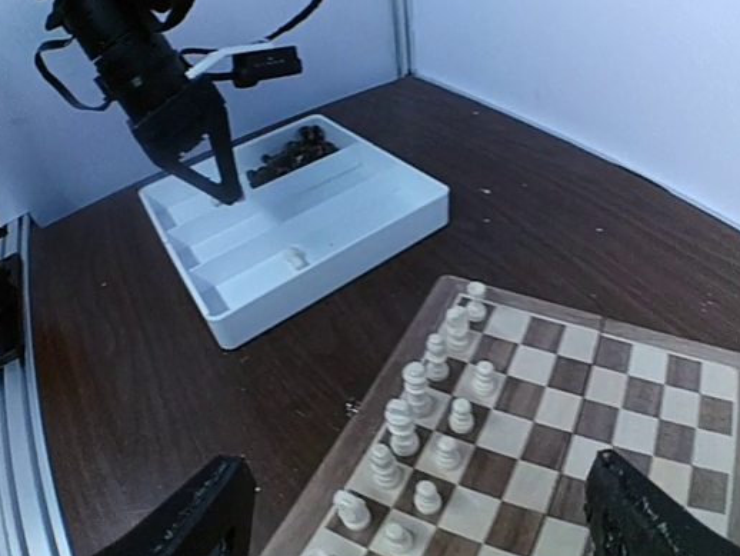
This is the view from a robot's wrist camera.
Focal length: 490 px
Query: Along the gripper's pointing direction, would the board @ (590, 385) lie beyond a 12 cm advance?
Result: Yes.
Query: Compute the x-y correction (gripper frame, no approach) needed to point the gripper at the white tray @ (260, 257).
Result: 15 cm to the left; 13 cm down.
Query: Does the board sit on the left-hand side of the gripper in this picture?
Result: No.
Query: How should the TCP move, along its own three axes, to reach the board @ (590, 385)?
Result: 13 cm to the right; 15 cm down; 18 cm forward.
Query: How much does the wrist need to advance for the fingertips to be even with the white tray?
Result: ~36 cm.
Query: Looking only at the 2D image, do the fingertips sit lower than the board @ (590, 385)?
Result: Yes.
